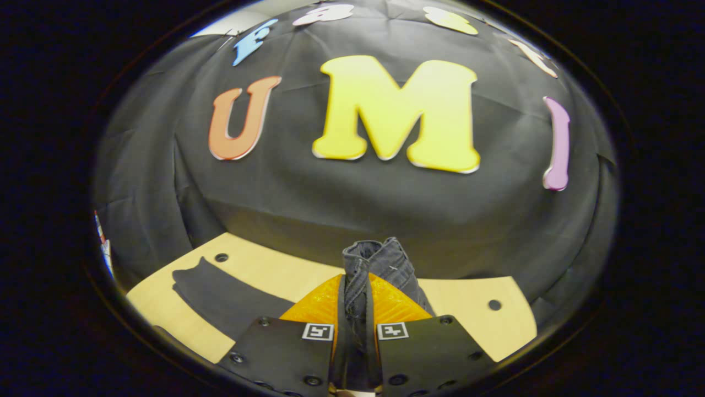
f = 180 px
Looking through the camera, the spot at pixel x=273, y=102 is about 0.40 meters away.
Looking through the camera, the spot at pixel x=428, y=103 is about 0.32 meters away.
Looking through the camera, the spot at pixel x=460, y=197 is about 0.36 meters away.
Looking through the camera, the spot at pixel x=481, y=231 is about 0.37 meters away.
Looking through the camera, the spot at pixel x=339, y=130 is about 0.38 meters away.
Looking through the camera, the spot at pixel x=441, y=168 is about 0.35 meters away.
